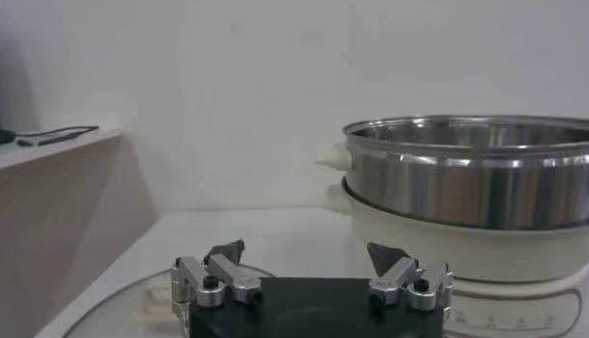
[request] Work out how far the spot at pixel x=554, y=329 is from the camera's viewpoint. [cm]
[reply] Around 29.8 centimeters.
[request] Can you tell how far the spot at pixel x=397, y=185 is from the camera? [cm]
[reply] The depth is 31.2 centimeters.
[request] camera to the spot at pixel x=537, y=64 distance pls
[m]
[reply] 0.655 meters from the camera.
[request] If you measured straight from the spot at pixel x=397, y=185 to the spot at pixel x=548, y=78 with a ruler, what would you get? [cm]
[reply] The distance is about 58.7 centimeters.
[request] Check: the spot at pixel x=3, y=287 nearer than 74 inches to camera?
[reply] Yep.
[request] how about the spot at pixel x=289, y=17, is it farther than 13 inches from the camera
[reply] Yep.
